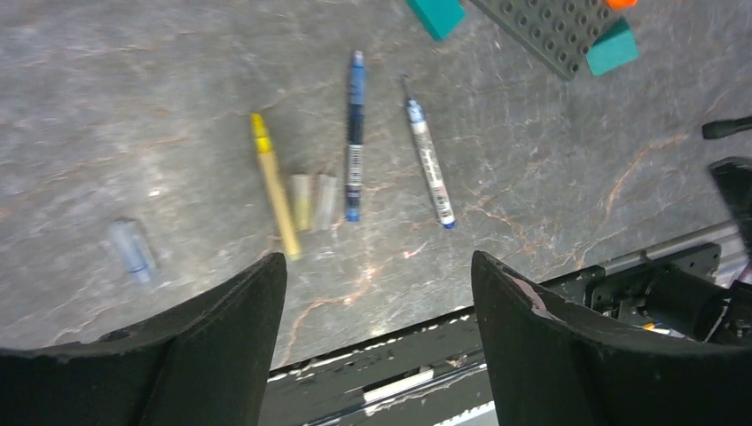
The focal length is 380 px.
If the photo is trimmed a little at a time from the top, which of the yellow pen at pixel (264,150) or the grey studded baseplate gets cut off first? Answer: the grey studded baseplate
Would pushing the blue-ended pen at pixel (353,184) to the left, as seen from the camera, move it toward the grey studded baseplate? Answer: no
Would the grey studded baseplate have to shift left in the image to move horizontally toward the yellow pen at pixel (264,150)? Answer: yes
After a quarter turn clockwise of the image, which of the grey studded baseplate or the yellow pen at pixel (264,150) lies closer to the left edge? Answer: the yellow pen
